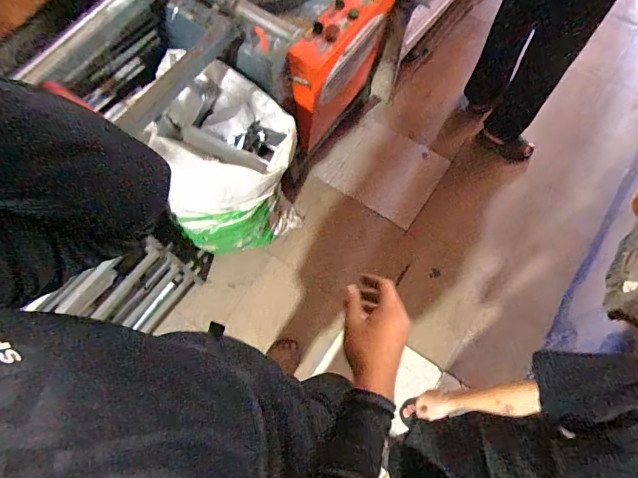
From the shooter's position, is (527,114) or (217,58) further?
(527,114)

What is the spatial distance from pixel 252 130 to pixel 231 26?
0.976 ft

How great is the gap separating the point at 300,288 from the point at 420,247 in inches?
22.48

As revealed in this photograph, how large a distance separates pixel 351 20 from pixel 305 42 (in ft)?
0.642

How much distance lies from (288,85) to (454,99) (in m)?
1.201

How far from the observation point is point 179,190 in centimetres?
121.4

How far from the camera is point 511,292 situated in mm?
1758

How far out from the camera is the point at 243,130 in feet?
4.187

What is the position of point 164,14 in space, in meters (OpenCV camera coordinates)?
(-0.502, -0.727, 1.298)

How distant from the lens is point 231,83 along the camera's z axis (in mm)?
1306

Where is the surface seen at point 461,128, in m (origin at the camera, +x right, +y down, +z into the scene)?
(0.722, -0.557, 2.028)

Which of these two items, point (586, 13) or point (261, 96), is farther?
point (586, 13)

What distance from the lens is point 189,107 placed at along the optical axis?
1328 mm

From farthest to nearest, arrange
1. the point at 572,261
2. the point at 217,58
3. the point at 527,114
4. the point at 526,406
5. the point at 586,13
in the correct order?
the point at 527,114
the point at 572,261
the point at 586,13
the point at 217,58
the point at 526,406

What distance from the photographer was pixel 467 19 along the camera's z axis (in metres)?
2.366

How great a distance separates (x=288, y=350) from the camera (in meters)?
1.636

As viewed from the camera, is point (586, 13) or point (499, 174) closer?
point (586, 13)

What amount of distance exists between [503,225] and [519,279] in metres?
0.276

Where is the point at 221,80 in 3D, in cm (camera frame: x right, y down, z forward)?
(-31.6, -51.5, 130.0)

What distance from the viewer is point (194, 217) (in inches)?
54.27

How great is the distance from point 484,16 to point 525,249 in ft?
5.002

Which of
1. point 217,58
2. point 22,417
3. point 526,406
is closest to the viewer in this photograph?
point 22,417

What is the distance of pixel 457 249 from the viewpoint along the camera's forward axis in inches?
69.41
